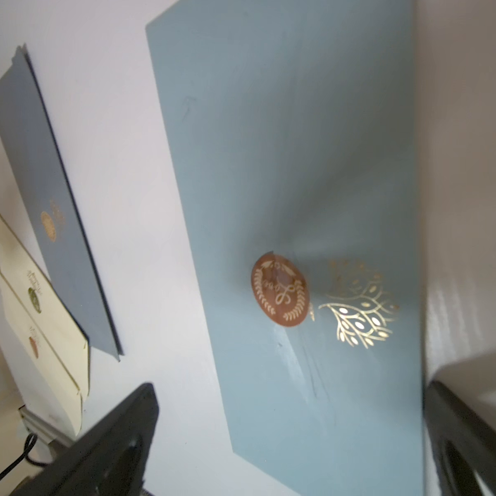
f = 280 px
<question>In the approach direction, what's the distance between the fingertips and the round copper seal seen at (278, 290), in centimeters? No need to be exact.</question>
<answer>4 cm</answer>
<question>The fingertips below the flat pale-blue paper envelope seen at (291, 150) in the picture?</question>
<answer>yes</answer>
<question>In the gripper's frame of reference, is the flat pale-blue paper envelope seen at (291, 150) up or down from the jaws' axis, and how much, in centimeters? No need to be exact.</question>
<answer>7 cm up</answer>
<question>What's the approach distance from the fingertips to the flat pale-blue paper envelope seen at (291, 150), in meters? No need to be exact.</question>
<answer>0.04 m</answer>
